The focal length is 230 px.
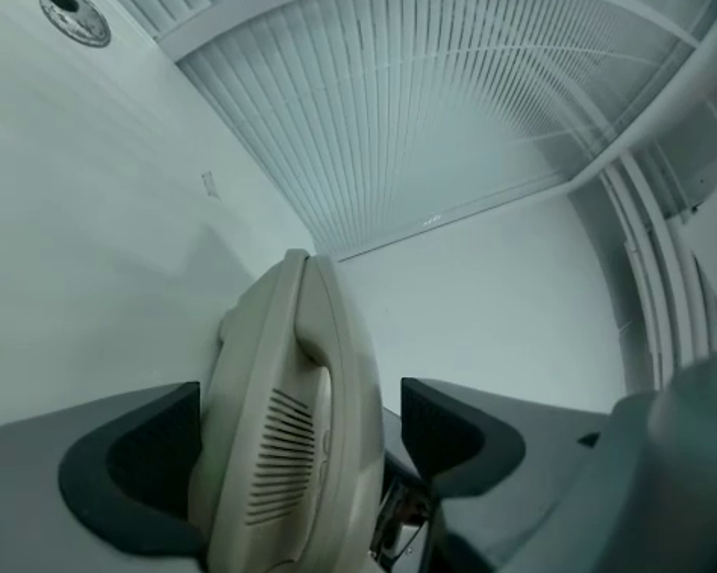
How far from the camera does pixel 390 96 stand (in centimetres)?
33.7

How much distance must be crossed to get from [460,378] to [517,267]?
0.683 m

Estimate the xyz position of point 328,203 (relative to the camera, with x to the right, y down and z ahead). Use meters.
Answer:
(-0.081, -0.236, 0.622)

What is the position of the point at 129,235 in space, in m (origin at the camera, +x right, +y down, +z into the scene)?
(-0.112, -0.024, 0.077)

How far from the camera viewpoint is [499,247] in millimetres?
1218

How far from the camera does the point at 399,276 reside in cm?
119.5

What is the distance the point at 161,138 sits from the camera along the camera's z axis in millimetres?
112

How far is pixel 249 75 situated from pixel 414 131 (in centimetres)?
36.6

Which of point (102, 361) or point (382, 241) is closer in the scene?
point (102, 361)

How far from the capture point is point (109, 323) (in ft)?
0.190

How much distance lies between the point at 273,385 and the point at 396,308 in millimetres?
1136

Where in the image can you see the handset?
(285, 463)

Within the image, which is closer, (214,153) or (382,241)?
(214,153)

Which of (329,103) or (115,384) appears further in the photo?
(329,103)

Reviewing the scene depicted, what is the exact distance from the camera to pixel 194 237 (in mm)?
134

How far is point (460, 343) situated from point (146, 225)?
1.332 meters

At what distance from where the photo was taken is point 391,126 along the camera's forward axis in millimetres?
415

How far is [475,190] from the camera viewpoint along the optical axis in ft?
2.923
